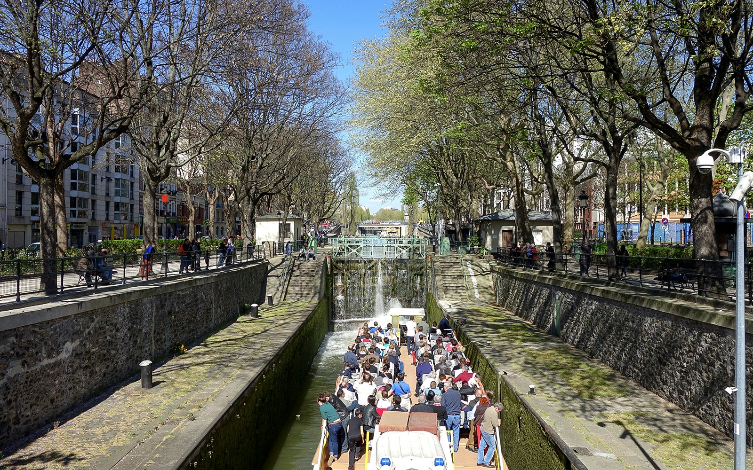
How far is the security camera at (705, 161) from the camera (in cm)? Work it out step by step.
Edge pixels: (704, 152), (704, 174)
Actual size: about 28.5 cm
Size in the image = 174 - 152 = 22 px
Focal length: about 520 px
Distance from the camera = focal length * actual size / size in the image = 520 * 28.5 / 22 = 673.6 cm
